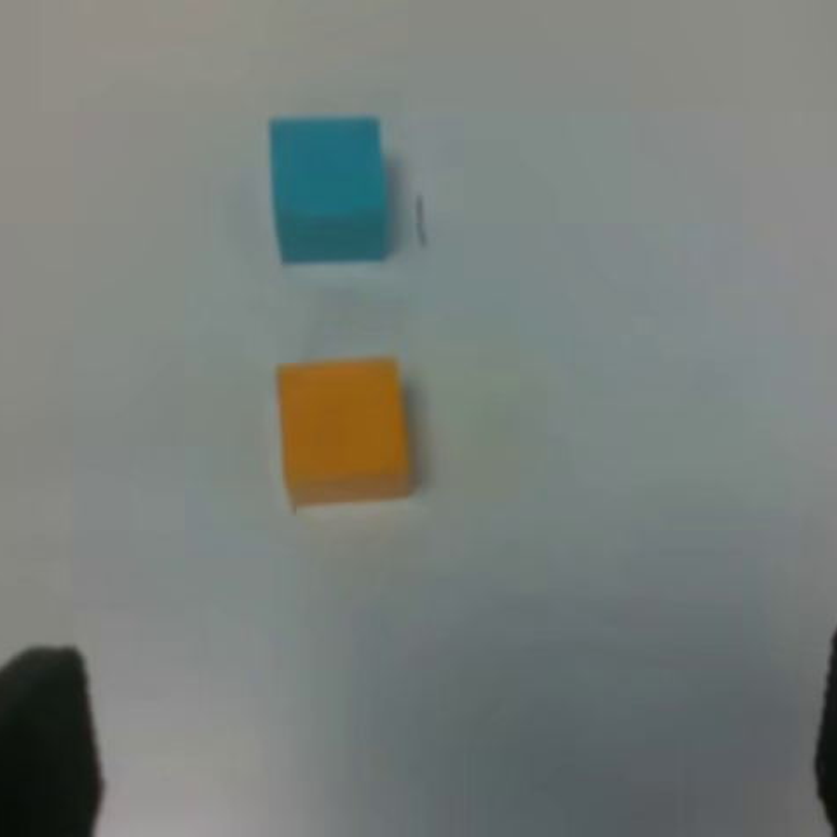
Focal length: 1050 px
<question>Hey, if the robot just pushed the gripper straight forward, would it end up more than 0.75 inches off from the blue cube at pixel (325,185)?</question>
<answer>Yes</answer>
<question>In terms of horizontal position, is the gripper to the right of the orange cube at pixel (342,431)?</question>
<answer>Yes</answer>
<question>If the robot picked up the orange cube at pixel (342,431) and carried it over to the blue cube at pixel (325,185), would it move up or down in the image?</question>
<answer>Up</answer>
